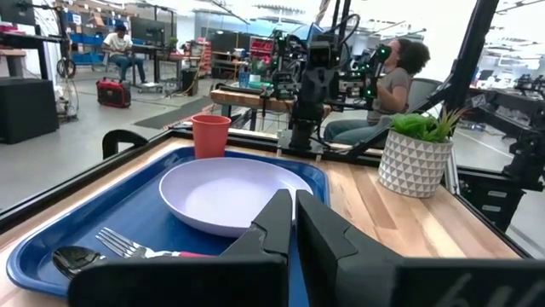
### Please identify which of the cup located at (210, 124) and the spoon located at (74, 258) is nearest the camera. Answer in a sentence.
Weighing the cup located at (210, 124) against the spoon located at (74, 258) for camera distance, the nearer is the spoon.

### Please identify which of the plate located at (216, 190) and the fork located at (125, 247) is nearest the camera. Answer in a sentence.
Weighing the plate located at (216, 190) against the fork located at (125, 247) for camera distance, the nearer is the fork.

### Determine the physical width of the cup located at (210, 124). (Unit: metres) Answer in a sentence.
The real-world width of the cup located at (210, 124) is close to 0.064 m.

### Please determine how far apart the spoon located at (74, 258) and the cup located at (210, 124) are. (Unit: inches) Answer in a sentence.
Taking depth into account, the spoon located at (74, 258) and the cup located at (210, 124) are 12.0 in apart.

